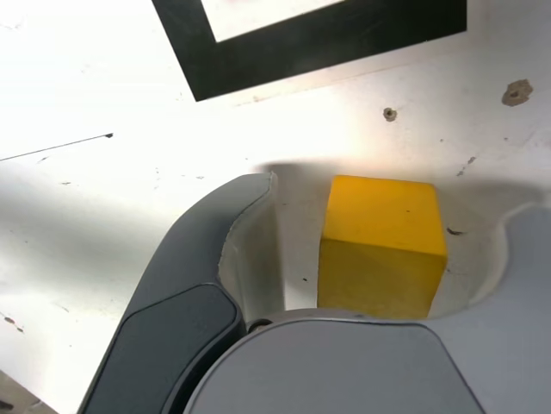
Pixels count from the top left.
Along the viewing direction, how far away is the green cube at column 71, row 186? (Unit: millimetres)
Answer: I don't see a green cube.
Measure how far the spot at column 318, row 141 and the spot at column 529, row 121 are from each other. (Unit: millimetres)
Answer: 71 mm
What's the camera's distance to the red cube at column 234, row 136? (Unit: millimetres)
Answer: I don't see a red cube.
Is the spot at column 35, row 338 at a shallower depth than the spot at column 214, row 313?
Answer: no
